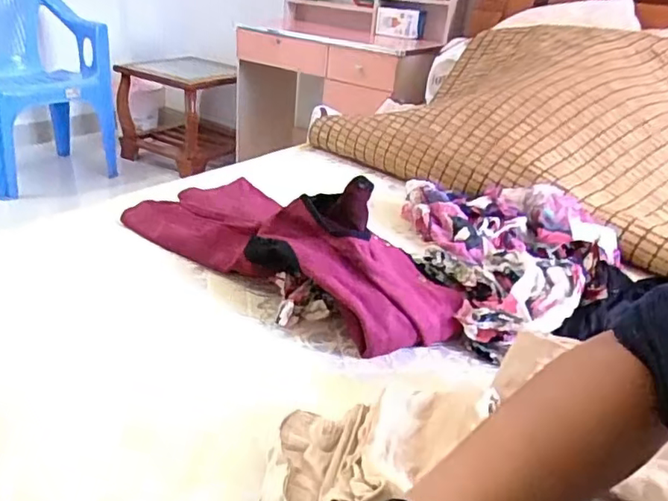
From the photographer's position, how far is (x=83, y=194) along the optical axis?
252.6cm

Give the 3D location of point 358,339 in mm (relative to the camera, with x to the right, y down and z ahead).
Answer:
(29, 107, 696)

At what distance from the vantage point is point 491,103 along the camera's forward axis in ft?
4.006

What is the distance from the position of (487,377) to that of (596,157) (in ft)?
2.082

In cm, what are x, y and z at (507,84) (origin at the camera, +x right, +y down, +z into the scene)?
(36.8, -35.3, 125.9)

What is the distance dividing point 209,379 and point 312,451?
1.002 ft

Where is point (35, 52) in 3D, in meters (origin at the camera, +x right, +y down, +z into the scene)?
(-1.293, -0.857, 2.443)

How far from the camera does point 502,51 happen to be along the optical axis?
1504 mm

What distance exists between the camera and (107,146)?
8.427ft

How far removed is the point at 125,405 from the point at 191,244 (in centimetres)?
25.4

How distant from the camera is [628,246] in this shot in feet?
3.226

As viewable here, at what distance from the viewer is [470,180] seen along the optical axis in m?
1.157

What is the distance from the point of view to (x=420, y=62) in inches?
78.42

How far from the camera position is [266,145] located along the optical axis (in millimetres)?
2702

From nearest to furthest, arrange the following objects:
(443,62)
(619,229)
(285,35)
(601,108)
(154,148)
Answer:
(619,229) → (601,108) → (443,62) → (285,35) → (154,148)

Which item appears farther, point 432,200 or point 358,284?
point 432,200

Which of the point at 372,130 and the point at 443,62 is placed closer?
the point at 372,130

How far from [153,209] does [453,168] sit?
60.0 centimetres

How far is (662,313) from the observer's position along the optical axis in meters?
0.335

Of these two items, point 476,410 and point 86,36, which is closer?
point 476,410

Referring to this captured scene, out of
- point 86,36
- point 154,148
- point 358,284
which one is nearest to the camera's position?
point 358,284

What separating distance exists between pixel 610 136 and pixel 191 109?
1.839m

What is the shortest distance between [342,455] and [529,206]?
639mm
